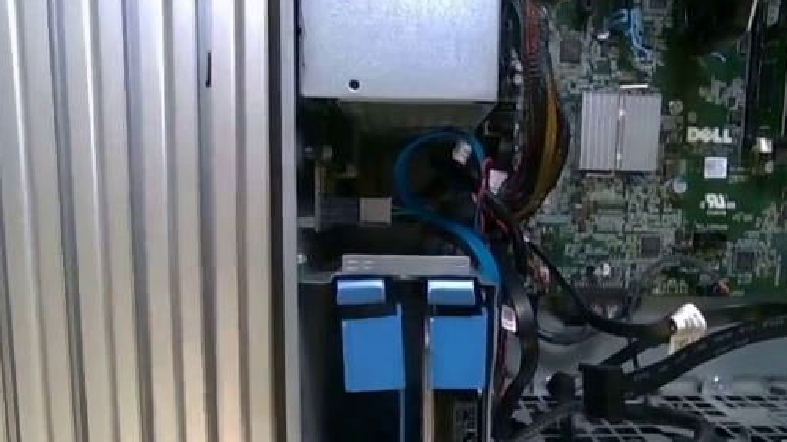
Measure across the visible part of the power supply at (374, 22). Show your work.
Real size ≈ 6.3 cm
Edges: (298, 22), (501, 22)
Size in the image = 501 - 298 = 203 px
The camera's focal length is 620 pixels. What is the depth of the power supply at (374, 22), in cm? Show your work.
Depth = focal length × real size / size in the image = 620 × 6.3 / 203 = 19.2 cm
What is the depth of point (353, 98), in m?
0.197
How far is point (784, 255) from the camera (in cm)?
36.4
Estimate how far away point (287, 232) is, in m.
0.198
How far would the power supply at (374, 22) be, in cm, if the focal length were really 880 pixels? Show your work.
Depth = focal length × real size / size in the image = 880 × 6.3 / 203 = 27.3 cm
